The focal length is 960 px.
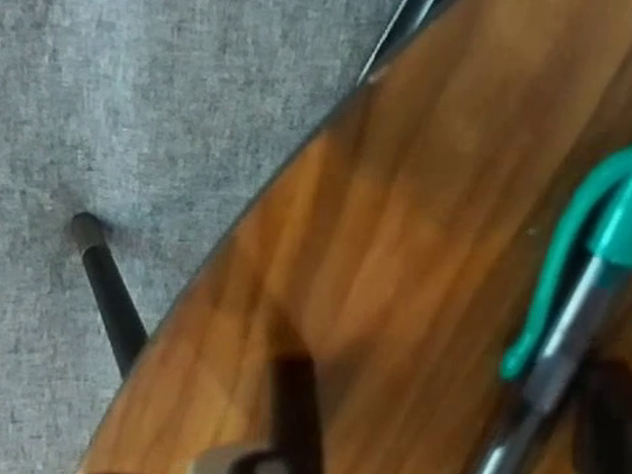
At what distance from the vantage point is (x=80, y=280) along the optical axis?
658mm

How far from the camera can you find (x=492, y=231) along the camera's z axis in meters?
0.16

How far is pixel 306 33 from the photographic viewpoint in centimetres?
59.3

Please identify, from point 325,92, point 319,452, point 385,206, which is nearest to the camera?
point 319,452

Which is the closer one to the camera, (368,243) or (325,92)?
(368,243)

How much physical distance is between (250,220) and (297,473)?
44 mm

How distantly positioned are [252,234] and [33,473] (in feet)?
2.08

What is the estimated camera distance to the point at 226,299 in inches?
6.09

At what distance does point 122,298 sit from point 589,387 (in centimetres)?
43.6

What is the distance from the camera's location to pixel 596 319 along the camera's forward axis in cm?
16.0

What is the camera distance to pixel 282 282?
0.509 feet

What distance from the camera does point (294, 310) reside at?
15.7cm

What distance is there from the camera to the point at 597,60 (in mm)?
148

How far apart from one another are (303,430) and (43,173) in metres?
0.52

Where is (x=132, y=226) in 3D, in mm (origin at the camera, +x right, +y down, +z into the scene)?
(-124, -7, 645)

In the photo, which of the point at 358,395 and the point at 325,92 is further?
the point at 325,92

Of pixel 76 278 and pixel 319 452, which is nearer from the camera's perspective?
pixel 319 452

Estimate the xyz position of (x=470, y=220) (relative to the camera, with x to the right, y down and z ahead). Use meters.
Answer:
(0.025, -0.003, 0.155)

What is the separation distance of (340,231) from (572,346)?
44mm

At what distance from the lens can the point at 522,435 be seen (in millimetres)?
168

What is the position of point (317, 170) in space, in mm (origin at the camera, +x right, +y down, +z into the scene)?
(0, -10, 149)

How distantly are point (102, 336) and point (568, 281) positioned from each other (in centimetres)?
55.9

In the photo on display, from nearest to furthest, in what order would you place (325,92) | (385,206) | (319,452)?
(319,452)
(385,206)
(325,92)
